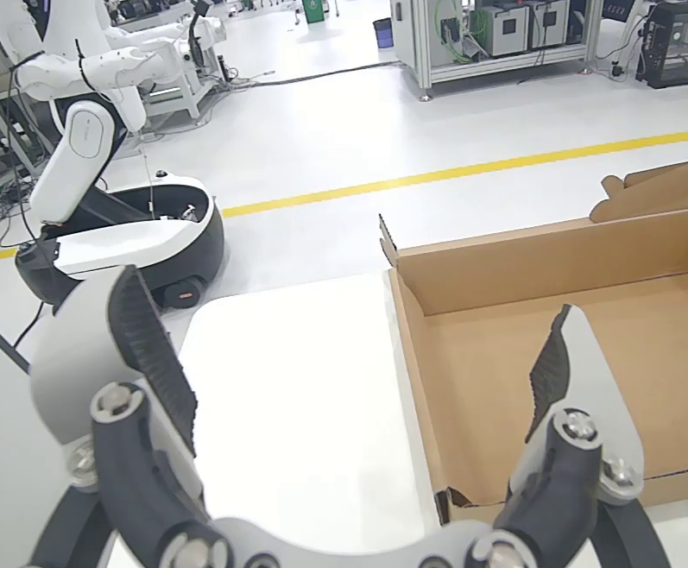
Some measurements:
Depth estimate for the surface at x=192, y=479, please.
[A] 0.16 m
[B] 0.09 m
B
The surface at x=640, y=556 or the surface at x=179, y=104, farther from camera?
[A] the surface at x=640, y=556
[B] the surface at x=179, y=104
B
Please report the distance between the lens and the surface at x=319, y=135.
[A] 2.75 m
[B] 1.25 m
A
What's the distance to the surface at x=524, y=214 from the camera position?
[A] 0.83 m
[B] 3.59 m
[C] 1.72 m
C
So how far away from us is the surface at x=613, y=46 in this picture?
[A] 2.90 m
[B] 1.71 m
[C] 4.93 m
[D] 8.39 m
A
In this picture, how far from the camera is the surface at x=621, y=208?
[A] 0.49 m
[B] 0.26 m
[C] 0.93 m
A
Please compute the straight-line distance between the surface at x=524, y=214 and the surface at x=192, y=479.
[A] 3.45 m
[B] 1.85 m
B
